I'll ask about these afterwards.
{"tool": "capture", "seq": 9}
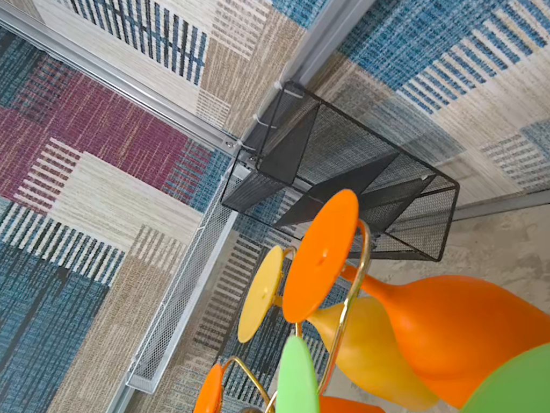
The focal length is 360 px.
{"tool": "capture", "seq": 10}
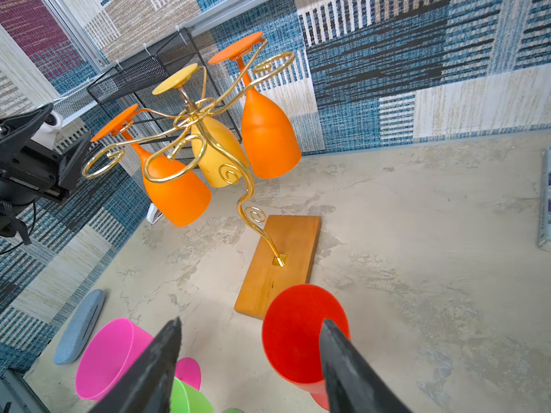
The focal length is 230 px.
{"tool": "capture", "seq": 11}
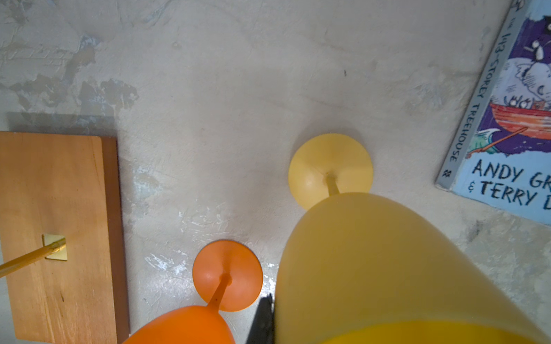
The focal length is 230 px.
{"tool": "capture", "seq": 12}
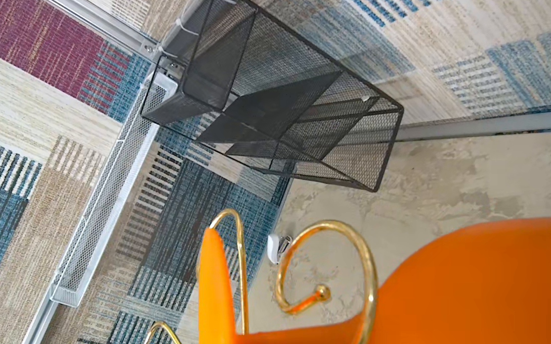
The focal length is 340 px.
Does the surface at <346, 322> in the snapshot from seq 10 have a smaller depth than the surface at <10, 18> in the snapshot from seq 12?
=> yes
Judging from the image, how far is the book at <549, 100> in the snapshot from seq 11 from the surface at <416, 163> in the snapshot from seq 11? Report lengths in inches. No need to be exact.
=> 4
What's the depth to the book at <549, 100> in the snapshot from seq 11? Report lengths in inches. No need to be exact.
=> 7
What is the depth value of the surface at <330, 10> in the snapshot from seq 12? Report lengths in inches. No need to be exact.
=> 18
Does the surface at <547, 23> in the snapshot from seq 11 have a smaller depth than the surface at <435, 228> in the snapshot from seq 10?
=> yes
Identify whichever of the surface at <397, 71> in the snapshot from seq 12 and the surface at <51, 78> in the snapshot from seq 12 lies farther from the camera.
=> surface at <51, 78> in the snapshot from seq 12
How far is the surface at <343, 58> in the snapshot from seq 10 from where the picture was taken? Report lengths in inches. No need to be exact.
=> 21
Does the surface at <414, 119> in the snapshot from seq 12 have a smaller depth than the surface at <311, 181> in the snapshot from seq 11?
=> no
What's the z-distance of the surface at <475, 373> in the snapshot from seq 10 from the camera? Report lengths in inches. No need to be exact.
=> 12
